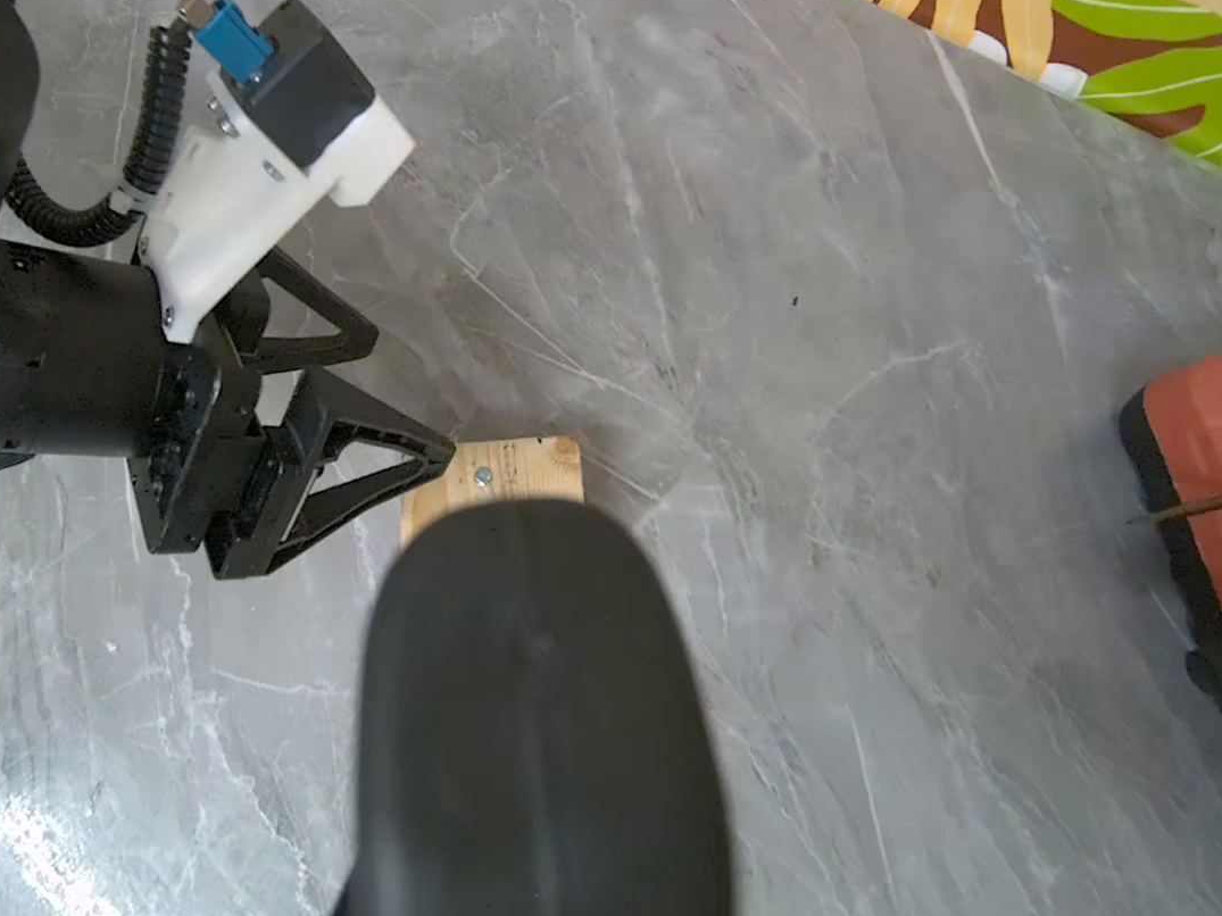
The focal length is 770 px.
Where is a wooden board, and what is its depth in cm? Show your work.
Location: (532, 466)
Edges: (401, 503), (580, 457)
Span in the image = sqrt((580 - 401)**2 + (503 - 457)**2) = 185 px
Physical span ~ 8.0 cm
Distance from the camera = focal length * physical span / span in the image = 770 * 8.0 / 185 = 33.3 cm
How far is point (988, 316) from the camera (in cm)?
39.4
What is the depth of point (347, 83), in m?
0.217
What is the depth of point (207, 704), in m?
0.337
